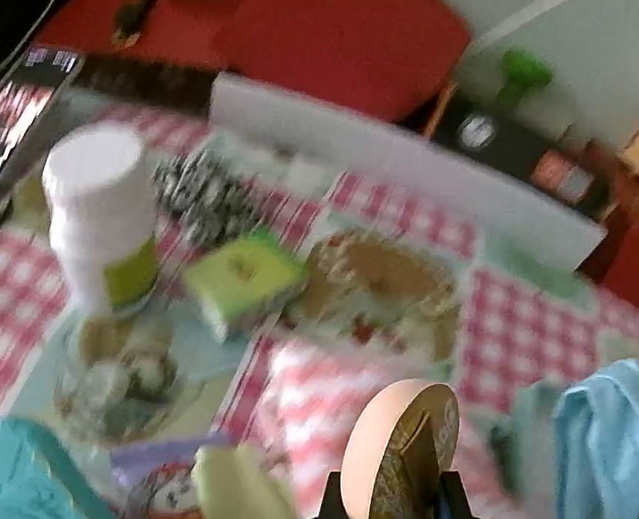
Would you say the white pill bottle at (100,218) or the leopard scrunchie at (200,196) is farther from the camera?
leopard scrunchie
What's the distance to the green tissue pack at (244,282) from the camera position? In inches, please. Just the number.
10.0
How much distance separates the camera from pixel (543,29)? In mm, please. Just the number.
530
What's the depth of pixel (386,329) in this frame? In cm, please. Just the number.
27.7
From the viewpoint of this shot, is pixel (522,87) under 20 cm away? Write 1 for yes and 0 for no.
0
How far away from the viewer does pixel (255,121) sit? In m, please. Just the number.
0.424
